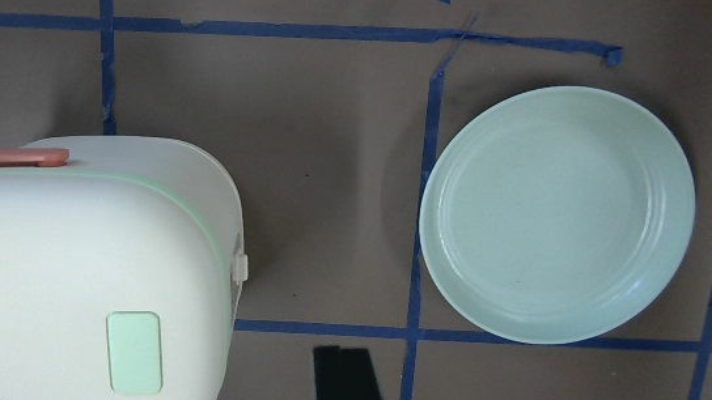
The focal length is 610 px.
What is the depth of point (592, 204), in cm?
45.6
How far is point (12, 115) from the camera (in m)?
0.462
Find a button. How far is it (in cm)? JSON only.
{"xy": [134, 352], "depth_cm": 29.9}
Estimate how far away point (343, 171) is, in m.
0.464
